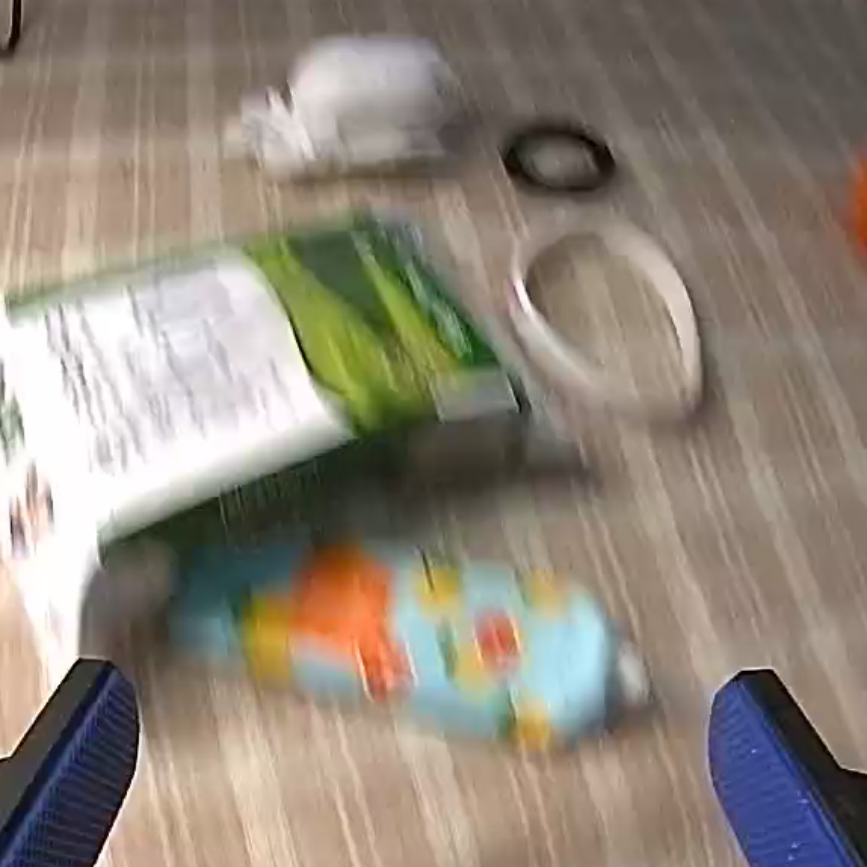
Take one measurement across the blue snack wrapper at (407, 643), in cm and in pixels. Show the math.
Actual size ≈ 3.7 cm
Edges: (394, 708), (425, 554)
Size in the image = √((425 − 394)² + (708 − 554)²) = 157 px
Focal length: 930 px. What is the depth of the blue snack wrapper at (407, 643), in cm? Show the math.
Depth = focal length × actual size ÷ size in the image = 930 × 3.7 ÷ 157 = 21.9 cm
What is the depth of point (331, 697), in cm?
20.5
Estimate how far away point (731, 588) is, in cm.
24.1
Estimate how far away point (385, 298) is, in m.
0.23
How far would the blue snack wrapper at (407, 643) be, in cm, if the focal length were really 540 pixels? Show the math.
Depth = focal length × actual size ÷ size in the image = 540 × 3.7 ÷ 157 = 12.7 cm
